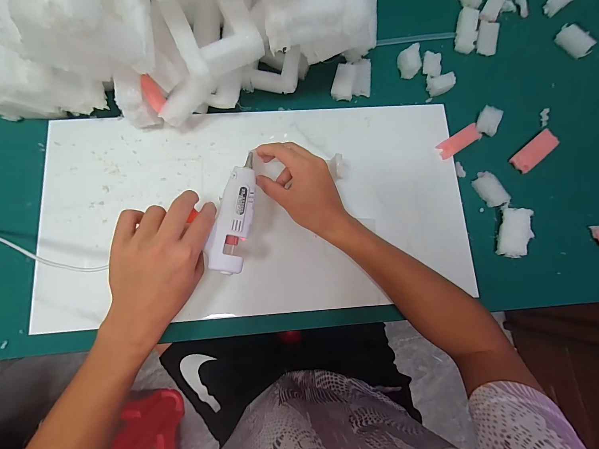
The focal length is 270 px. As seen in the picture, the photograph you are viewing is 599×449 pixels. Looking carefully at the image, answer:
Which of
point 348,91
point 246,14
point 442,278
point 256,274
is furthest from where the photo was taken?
point 348,91

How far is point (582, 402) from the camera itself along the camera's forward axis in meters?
0.782

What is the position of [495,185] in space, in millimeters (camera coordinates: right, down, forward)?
(288, -57, 399)

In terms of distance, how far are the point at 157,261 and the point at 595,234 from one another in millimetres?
589

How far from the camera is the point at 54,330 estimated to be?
351 millimetres

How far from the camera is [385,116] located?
1.386 feet

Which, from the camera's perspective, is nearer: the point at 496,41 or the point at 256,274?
the point at 256,274

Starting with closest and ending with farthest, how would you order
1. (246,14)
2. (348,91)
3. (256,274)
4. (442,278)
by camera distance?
(246,14) < (442,278) < (256,274) < (348,91)

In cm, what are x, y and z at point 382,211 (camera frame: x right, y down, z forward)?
(12.3, -1.8, 40.0)

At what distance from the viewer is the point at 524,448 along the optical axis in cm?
21.4

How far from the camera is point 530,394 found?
251mm

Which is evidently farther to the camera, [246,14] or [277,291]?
[277,291]

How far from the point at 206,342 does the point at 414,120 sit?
0.512 meters

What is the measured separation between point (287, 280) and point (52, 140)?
1.286 feet

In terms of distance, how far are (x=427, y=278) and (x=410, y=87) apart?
0.311 m

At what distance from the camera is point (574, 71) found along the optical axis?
1.447 feet

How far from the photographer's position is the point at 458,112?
17.13 inches

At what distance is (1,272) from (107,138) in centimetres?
22.6

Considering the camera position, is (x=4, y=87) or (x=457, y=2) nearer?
(x=4, y=87)

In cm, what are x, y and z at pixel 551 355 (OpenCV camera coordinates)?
(79.5, 41.4, 85.9)

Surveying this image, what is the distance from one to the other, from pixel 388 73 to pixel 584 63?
0.326m

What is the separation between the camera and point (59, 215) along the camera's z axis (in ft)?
1.229

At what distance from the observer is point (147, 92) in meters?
0.342
